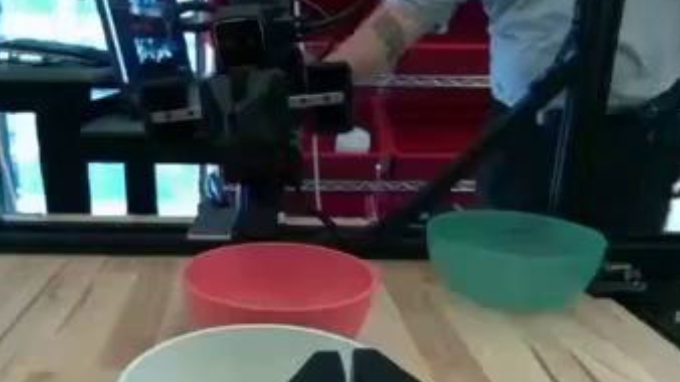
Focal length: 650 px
the green bowl at (512, 258) depth from viewpoint	601 millimetres
the green bowl at (512, 258) est. width	158 millimetres
depth to the red bowl at (262, 284)	560 millimetres
the green bowl at (512, 258) to the red bowl at (262, 284) dist	234 millimetres
